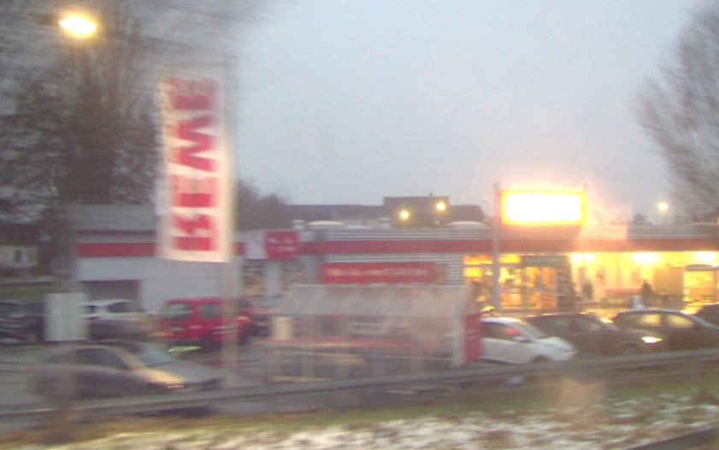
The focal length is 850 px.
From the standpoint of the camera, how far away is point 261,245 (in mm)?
45703

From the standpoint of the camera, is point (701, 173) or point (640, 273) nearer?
point (701, 173)

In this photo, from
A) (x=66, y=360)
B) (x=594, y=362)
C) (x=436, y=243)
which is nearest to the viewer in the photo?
(x=66, y=360)

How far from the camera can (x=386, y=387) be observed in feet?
67.6

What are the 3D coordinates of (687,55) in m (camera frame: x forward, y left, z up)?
(11.58, -4.39, 2.19)

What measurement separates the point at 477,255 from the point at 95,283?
21.9 m

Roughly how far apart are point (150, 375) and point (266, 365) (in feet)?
17.8

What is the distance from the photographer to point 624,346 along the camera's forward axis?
78.5 ft

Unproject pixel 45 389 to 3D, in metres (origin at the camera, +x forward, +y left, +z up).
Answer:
(19.00, 7.14, -3.60)

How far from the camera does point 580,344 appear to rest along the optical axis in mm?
24314

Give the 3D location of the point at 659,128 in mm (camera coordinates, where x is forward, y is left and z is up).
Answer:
(12589, -4373, 1352)

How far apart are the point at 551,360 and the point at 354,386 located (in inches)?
209

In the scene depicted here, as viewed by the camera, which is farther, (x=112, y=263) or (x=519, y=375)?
(x=112, y=263)

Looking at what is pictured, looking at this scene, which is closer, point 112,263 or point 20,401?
point 20,401

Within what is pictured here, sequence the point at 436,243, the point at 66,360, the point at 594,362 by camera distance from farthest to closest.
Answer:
1. the point at 436,243
2. the point at 594,362
3. the point at 66,360

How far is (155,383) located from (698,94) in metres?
11.9

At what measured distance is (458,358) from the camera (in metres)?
19.9

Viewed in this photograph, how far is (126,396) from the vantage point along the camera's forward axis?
1653 centimetres

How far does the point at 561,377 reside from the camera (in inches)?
865

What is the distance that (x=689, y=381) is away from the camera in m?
22.4

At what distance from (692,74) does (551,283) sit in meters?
40.1

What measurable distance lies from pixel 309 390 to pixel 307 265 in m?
28.7

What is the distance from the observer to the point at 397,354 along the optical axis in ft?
67.4
